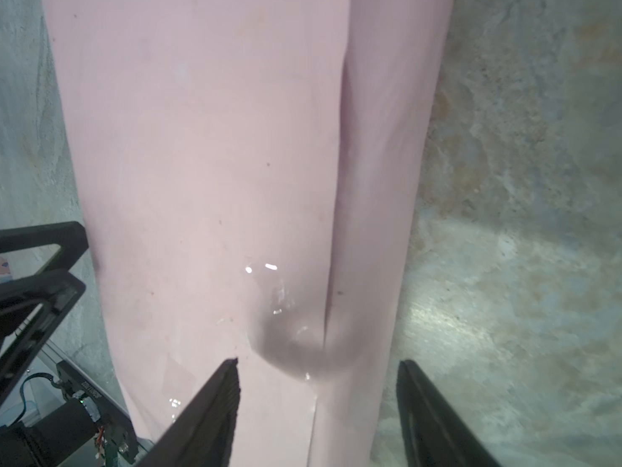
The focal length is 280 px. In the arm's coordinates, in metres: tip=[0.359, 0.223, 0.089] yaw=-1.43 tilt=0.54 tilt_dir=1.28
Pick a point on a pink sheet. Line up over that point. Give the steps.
Pink sheet: pixel (223, 29)
Going straight down, the gripper lands at: (379, 279)
Error right in the image: about -0.024 m
Error up in the image: about 0.098 m
Image right, in the arm's axes = (cos(yaw), sin(yaw)) = (cos(-1.43), sin(-1.43)) = (0.140, -0.990)
Image up, in the arm's axes = (-sin(yaw), cos(yaw)) = (0.990, 0.140)
Move = error right * image right + error up * image up = -0.024 * (0.140, -0.990) + 0.098 * (0.990, 0.140) = (0.094, 0.037) m
Goal = tip + move = (0.359, 0.223) + (0.094, 0.037) = (0.453, 0.260) m
Length of the move = sqrt(0.094^2 + 0.037^2) = 0.101 m
Already lined up (within 0.02 m)? 0.101 >= 0.02, so no
